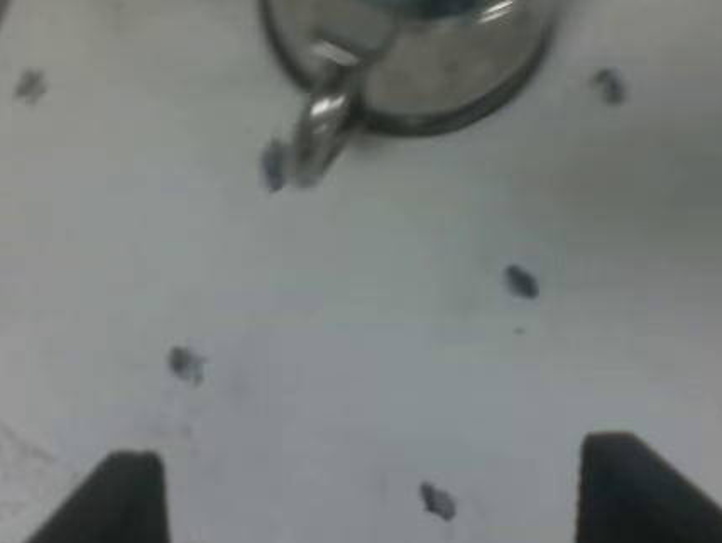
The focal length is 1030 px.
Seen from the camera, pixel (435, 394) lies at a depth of 32.2 centimetres.
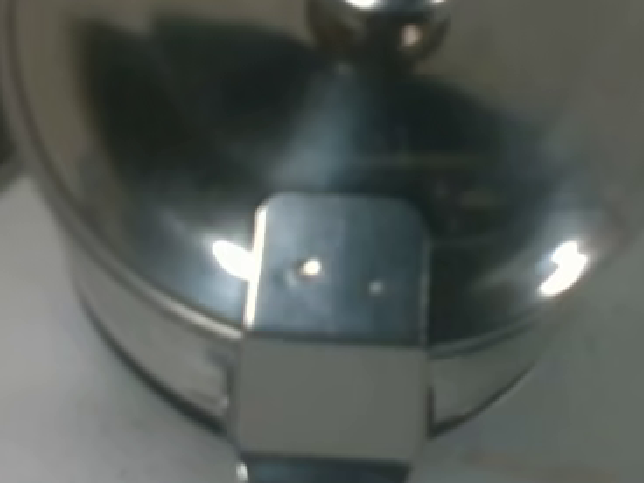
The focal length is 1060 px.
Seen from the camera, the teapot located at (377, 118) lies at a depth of 10.3 centimetres.
